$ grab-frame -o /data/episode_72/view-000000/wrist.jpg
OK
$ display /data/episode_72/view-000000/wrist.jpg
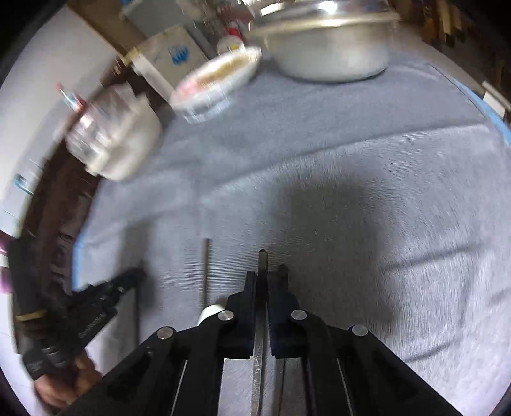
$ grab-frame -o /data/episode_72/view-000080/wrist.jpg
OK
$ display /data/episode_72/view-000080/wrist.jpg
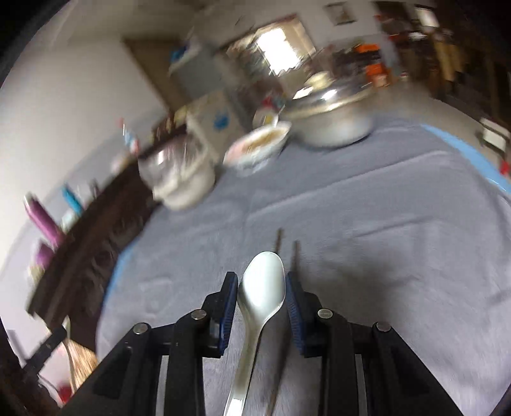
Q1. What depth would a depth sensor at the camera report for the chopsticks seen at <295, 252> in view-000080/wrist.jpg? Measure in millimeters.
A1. ~212 millimeters.

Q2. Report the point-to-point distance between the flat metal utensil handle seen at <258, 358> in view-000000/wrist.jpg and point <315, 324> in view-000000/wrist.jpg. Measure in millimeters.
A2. ~74 millimeters.

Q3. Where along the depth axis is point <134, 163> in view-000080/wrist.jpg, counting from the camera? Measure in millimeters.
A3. ~573 millimeters.

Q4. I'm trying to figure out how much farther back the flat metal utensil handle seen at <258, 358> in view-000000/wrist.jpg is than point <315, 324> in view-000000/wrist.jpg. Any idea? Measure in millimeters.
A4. ~46 millimeters.

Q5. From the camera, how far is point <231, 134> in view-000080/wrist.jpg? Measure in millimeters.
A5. ~2087 millimeters.

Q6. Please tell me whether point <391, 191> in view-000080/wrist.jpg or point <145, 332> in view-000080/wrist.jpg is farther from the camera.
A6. Point <391, 191> in view-000080/wrist.jpg.

